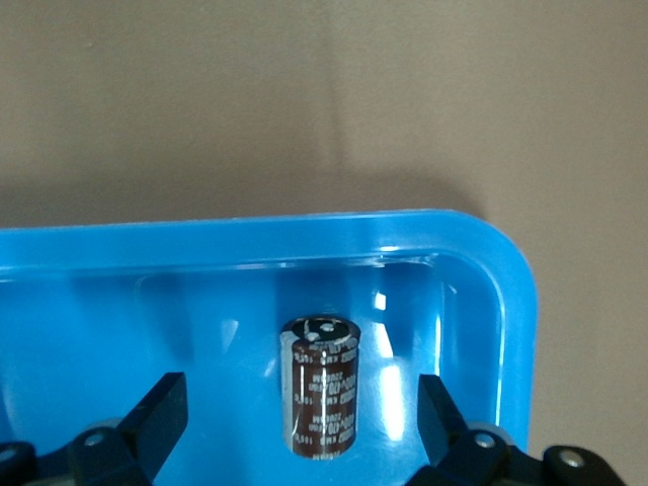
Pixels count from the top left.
Q1. With depth held fixed, what translation aligns the gripper with the brown electrolytic capacitor? Answer in cm.
A1. right: 0.9, up: 1.7

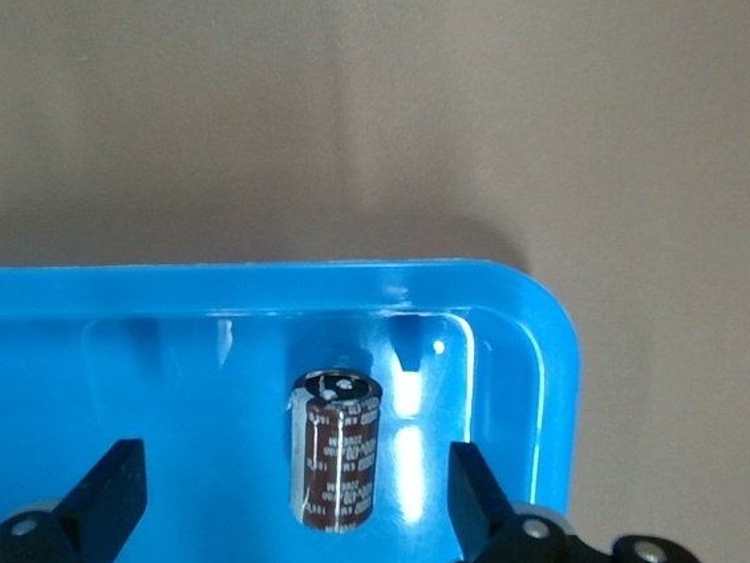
Q2. With depth held fixed, what translation aligns the gripper with the electrolytic capacitor? Answer in cm.
A2. right: 1.1, up: 0.9

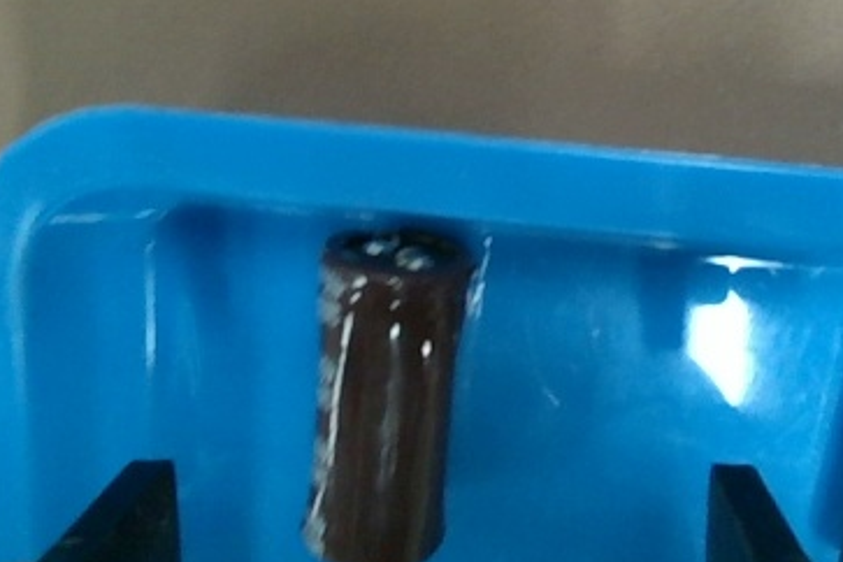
Q3. With depth held fixed, what translation aligns the gripper with the brown capacitor? Answer in cm.
A3. left: 1.0, up: 2.4

